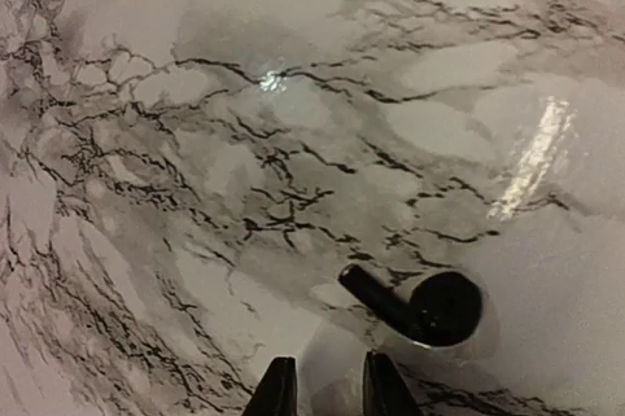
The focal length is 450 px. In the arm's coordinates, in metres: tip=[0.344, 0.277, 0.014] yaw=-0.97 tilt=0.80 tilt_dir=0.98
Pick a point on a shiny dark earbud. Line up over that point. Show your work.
Shiny dark earbud: pixel (440, 315)
Where the gripper would land: (340, 371)
Gap right in the picture ≈ 0.025 m
Gap up in the picture ≈ 0.013 m
Picture right, in the arm's axes = (cos(yaw), sin(yaw)) = (cos(-0.97), sin(-0.97)) = (0.565, -0.825)
Picture up, in the arm's axes = (-sin(yaw), cos(yaw)) = (0.825, 0.565)
Move = gap right * picture right + gap up * picture up = 0.025 * (0.565, -0.825) + 0.013 * (0.825, 0.565) = (0.025, -0.013) m
Goal = tip + move = (0.344, 0.277) + (0.025, -0.013) = (0.369, 0.264) m
Distance to move = sqrt(0.025^2 + (-0.013)^2) = 0.028 m
Lined up already (within 0.02 m)? 0.028 >= 0.02, so no
